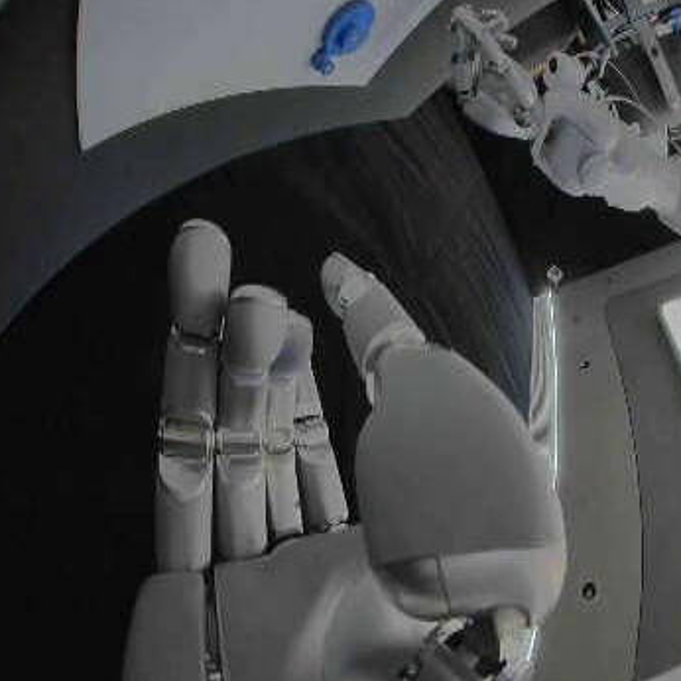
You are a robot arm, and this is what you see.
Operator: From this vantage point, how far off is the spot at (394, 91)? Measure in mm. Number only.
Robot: 464
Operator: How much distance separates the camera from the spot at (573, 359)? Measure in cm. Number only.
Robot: 206.5
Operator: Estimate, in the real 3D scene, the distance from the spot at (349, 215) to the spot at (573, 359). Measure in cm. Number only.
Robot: 262.4
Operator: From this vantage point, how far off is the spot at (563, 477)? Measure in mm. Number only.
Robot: 1603
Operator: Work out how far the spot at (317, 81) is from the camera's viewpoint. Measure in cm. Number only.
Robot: 27.1
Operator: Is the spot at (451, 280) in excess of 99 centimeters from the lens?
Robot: Yes.
